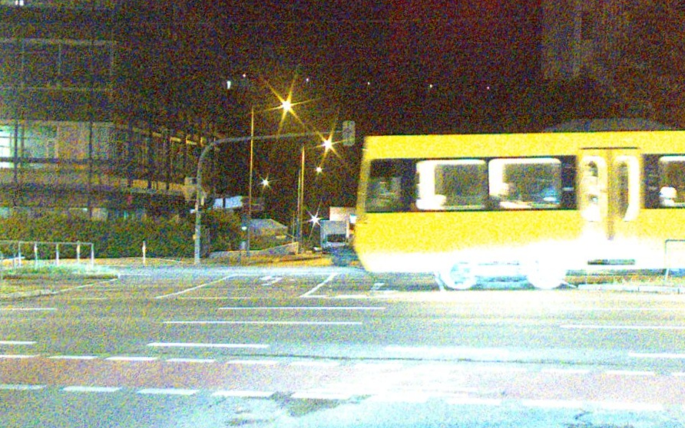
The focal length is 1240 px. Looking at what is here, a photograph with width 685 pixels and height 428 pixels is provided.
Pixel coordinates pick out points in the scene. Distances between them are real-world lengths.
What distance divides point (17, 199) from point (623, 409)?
55413mm

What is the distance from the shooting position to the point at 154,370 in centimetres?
1355

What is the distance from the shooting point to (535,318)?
2026 cm

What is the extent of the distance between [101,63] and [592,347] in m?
50.1

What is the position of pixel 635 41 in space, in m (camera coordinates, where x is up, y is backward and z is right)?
(7.46, -55.05, 13.21)

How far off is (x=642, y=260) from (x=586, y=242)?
1322 mm

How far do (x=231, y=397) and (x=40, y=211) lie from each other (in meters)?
55.3

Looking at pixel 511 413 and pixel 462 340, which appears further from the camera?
pixel 462 340

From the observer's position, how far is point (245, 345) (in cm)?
1634

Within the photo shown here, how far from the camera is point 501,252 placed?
91.9ft

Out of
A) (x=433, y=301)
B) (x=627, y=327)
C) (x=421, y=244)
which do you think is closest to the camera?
(x=627, y=327)

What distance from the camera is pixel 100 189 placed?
204 feet

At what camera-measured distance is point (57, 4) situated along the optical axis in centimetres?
6281

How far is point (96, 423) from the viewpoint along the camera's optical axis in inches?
391

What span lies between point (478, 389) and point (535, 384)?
666mm

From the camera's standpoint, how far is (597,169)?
27627 millimetres

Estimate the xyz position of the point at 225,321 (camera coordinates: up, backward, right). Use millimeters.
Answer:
(-1666, -20485, -1874)

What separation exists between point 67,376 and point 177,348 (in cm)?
301

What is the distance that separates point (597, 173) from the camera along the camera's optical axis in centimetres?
2763

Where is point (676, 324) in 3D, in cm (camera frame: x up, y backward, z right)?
(-165, -1894, 520)

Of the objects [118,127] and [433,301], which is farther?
[118,127]

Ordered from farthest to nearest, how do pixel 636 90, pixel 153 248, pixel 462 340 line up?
pixel 153 248, pixel 636 90, pixel 462 340

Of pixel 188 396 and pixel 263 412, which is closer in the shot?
pixel 263 412
